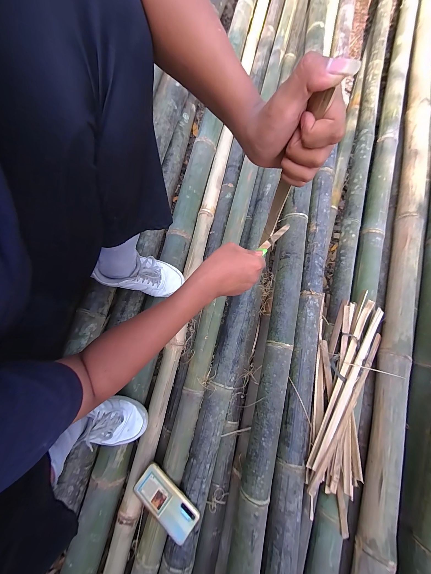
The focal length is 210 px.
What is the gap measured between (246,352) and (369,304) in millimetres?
424

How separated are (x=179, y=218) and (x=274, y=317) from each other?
44.2 centimetres

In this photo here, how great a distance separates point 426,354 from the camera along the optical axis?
2.356 ft

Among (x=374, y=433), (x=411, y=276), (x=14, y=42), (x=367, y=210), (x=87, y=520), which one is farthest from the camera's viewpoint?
(x=367, y=210)

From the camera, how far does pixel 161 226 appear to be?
433 mm

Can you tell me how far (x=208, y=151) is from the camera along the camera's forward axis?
30.95 inches

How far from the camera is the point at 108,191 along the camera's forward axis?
314 mm

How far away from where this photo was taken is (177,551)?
489 mm

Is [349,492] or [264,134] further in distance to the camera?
[349,492]

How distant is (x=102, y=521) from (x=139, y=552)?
0.115m

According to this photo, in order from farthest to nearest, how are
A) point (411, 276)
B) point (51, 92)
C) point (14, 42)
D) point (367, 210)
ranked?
point (367, 210), point (411, 276), point (51, 92), point (14, 42)

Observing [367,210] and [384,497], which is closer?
[384,497]

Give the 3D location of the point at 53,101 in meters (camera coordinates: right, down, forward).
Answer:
(-0.154, -0.176, 0.204)

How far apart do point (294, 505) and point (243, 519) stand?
0.451 ft

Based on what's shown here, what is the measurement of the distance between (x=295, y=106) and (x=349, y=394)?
28.10 inches

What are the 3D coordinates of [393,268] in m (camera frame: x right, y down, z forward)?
(0.636, -0.066, 0.769)

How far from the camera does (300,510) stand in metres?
0.545

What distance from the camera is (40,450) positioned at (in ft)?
0.763

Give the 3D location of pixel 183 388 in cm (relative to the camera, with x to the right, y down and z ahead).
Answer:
(-8.8, 28.0, 59.2)

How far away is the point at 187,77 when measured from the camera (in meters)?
0.256

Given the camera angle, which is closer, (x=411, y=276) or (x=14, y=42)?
(x=14, y=42)

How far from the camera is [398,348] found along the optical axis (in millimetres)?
674

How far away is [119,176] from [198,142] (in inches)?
24.56
